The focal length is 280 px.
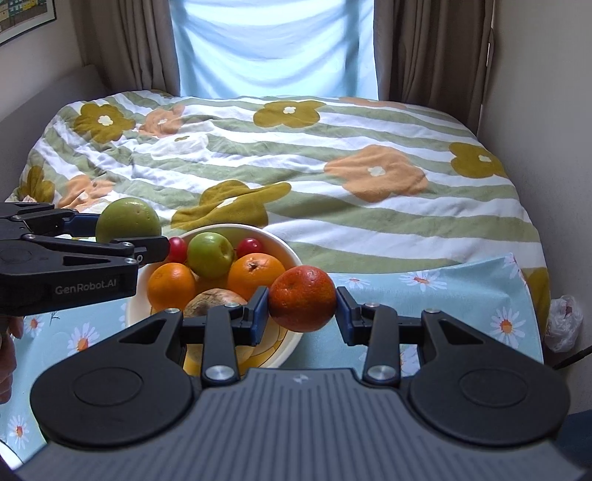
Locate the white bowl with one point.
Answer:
(292, 259)

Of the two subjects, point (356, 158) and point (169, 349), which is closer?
point (169, 349)

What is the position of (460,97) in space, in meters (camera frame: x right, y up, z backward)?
(0.799, 0.647, -1.088)

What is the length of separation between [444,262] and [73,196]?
3.825ft

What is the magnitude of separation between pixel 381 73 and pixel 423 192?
32.94 inches

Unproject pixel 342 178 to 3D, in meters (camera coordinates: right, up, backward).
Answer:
(0.114, 0.132, -0.726)

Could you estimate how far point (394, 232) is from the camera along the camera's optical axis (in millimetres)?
597

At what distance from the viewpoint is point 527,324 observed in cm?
23.2

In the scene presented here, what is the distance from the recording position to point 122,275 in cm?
11.6

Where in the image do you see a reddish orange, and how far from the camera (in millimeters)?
[302,303], 122 millimeters

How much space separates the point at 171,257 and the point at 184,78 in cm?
155.7

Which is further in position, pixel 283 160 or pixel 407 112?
pixel 407 112

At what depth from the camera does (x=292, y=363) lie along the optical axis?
24.7 cm

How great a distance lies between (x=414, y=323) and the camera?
87mm

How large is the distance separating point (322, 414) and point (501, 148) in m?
1.28

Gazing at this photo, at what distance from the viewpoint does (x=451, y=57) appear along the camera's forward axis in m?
0.97

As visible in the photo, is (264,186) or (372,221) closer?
(372,221)

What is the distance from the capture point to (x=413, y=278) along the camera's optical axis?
1.080 feet

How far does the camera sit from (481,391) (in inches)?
1.69
